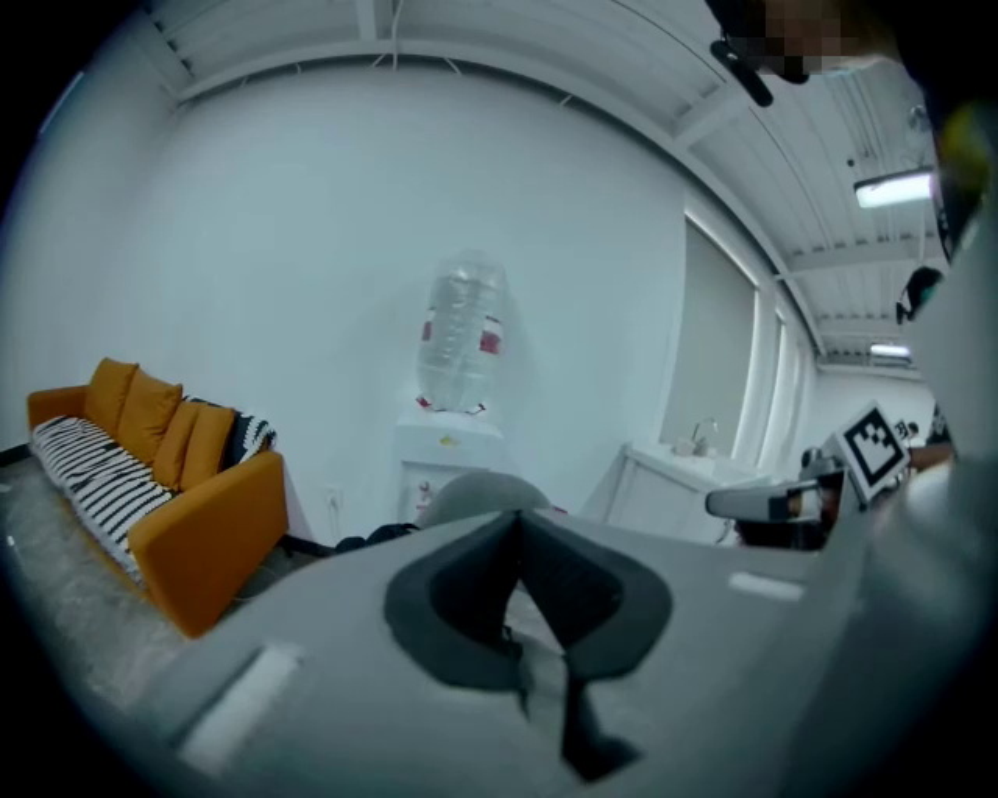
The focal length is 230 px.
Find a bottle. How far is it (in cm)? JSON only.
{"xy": [462, 331], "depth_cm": 62.0}
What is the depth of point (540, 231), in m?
0.877
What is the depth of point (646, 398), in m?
1.119
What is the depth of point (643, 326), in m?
1.064
